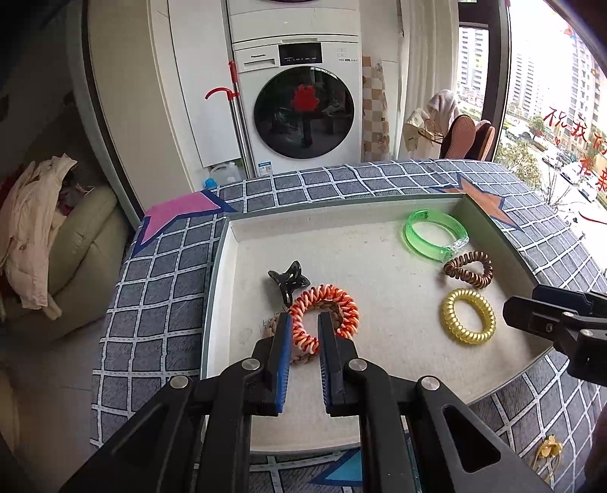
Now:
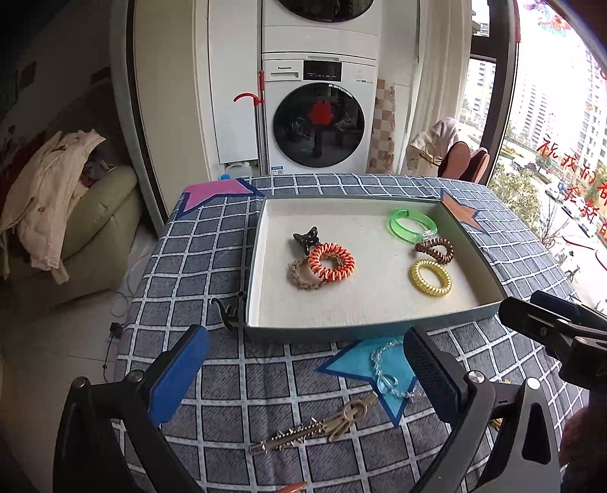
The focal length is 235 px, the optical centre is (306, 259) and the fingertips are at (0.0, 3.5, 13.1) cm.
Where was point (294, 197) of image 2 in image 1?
[270, 209]
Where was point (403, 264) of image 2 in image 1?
[429, 299]
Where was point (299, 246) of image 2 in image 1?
[278, 291]
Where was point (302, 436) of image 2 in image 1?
out of view
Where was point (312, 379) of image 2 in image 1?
[307, 492]
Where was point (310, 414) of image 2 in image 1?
out of view
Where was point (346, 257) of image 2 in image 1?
[346, 307]
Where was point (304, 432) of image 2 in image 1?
out of view
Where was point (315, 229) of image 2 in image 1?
[298, 265]
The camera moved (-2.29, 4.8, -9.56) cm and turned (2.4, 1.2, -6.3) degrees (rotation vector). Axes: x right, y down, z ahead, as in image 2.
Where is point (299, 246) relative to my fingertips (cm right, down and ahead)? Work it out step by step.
In image 1: (278, 291)
Lens distortion: small
Corrected for the turn = (278, 291) rotated by (-2.4, -1.2, 6.3) degrees = (269, 298)
Disparity in y = 298 - 246 = 52 px
Pixels from centre = 298 - 259 = 39 px
Depth = (focal length · move down - pixels from centre · move ahead) / disparity = (235 · 4.8 - 39 · (-9.56)) / 52 = (1128 - (-372.84)) / 52 = 1500.84 / 52 = 28.9 cm
Right of the camera = (x - centre x) · depth / focal length = (299 - 306) · 28.9 / 235 = -0.9 cm
Down from the camera = (y - centre y) · depth / focal length = (246 - 259) · 28.9 / 235 = -1.6 cm
From the fingertips = (right, down, depth) - fingertips = (-0.9, -1.6, 28.9) - (0.0, 3.5, 13.1) = (-0.9, -5.1, 15.8) cm
Between the fingers? no
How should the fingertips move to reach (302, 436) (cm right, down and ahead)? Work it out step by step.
In image 1: out of view, so can't triangulate
Depth by eye ≈ 14.4 cm
Right of the camera ≈ -0.3 cm
Down from the camera ≈ 13.7 cm
From the fingertips = (right, down, depth) - fingertips = (-0.3, 13.7, 14.4) - (0.0, 3.5, 13.1) = (-0.3, 10.2, 1.3) cm
Between the fingers? no
